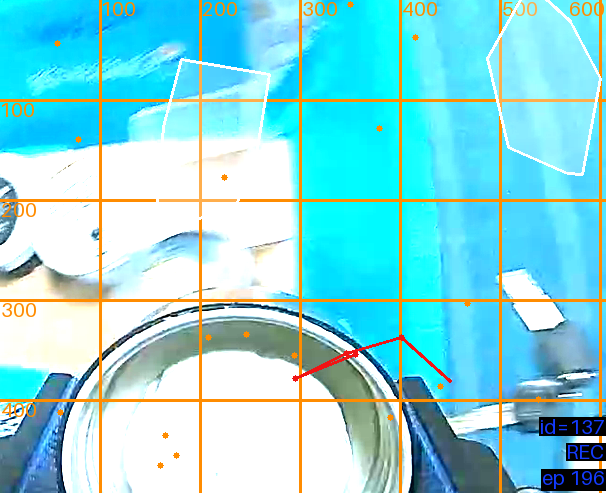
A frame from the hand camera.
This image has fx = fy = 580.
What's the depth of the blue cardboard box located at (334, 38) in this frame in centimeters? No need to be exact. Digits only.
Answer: 28
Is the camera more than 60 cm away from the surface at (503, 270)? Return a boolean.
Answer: False
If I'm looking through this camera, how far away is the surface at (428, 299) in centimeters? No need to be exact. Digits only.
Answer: 20
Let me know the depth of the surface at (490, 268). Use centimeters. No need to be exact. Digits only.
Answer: 30
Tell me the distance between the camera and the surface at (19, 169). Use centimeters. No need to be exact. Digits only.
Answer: 32
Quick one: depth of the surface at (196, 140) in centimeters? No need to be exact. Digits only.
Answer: 33
